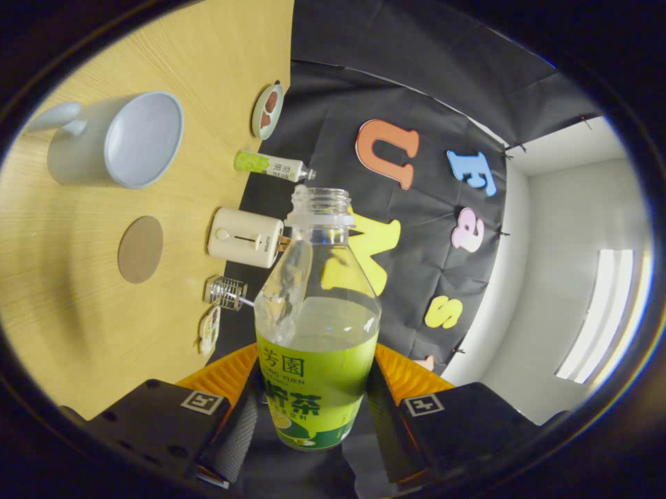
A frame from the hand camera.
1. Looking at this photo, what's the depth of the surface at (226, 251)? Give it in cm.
48.5 centimetres
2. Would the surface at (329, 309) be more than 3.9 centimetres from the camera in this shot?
yes
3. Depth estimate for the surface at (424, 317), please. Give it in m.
1.034 metres
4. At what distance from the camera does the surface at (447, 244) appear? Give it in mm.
990 millimetres
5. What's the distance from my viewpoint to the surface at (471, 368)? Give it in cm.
129.9 centimetres
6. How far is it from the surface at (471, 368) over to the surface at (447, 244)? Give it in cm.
131.7 centimetres
